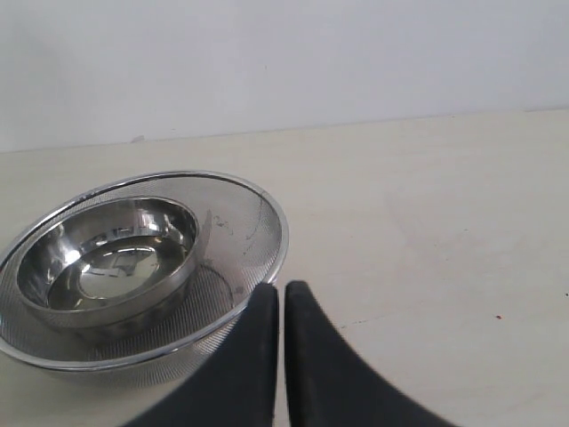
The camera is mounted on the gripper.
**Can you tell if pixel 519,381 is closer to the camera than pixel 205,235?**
Yep

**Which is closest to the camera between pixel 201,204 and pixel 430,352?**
Pixel 430,352

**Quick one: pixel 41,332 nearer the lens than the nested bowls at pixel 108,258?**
Yep

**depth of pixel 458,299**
37 cm

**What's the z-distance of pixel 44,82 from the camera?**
64 cm

